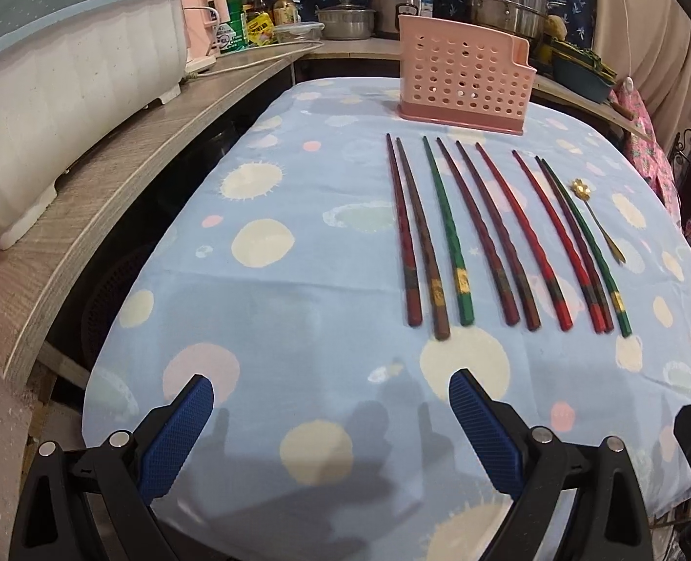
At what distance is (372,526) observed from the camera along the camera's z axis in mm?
104

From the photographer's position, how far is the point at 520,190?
25.3 cm

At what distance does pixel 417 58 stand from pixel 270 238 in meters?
0.290

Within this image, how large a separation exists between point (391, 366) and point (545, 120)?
54.1 cm

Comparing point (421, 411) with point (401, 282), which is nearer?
point (421, 411)

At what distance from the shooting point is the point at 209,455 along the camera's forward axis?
0.407ft

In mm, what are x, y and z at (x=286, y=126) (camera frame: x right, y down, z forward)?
(-74, -199, 345)

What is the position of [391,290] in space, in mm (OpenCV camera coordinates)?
(29, 6, 187)

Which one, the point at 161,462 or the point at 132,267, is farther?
the point at 132,267

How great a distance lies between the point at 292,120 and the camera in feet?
1.168

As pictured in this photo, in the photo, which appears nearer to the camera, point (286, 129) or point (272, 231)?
point (272, 231)

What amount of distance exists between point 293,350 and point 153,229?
1.727 ft

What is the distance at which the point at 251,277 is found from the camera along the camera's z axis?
0.645ft

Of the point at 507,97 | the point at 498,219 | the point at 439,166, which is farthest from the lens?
the point at 507,97

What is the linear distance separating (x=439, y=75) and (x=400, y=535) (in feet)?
1.420

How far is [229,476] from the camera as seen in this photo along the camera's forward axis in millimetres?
118

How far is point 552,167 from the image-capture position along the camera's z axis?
0.943ft

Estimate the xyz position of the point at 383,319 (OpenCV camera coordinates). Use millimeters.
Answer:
(22, 23, 175)

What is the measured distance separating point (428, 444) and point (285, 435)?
0.072 metres

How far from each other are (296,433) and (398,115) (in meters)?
0.386

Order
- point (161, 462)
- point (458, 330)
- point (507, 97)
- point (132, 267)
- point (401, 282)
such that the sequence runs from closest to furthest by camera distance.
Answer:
point (161, 462) < point (458, 330) < point (401, 282) < point (507, 97) < point (132, 267)

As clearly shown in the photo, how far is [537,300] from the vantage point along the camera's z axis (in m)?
0.178

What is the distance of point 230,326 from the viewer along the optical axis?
6.82 inches
